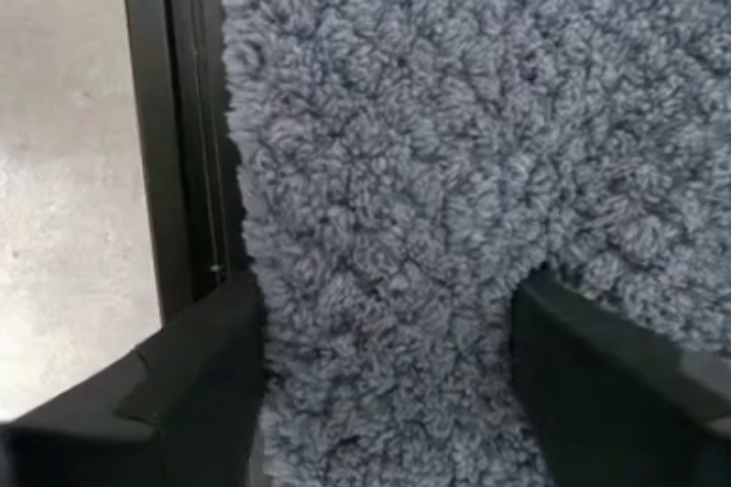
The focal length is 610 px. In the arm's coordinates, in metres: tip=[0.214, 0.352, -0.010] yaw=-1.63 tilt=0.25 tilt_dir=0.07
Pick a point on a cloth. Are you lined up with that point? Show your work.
Cloth: pixel (583, 60)
Spot straight below the gripper: (395, 300)
Gap right in the image ~ 0.029 m
Gap up in the image ~ 0.042 m
Image right, in the arm's axes = (cos(yaw), sin(yaw)) = (cos(-1.63), sin(-1.63)) = (-0.059, -0.998)
Image up, in the arm's axes = (-sin(yaw), cos(yaw)) = (0.998, -0.059)
Move = gap right * image right + gap up * image up = 0.029 * (-0.059, -0.998) + 0.042 * (0.998, -0.059) = (0.040, -0.031) m
New position = tip + move = (0.214, 0.352) + (0.040, -0.031) = (0.254, 0.321) m
Distance to move = sqrt(0.040**2 + (-0.031)**2) = 0.051 m
Lined up (within 0.02 m)? 0.051 >= 0.02, so no
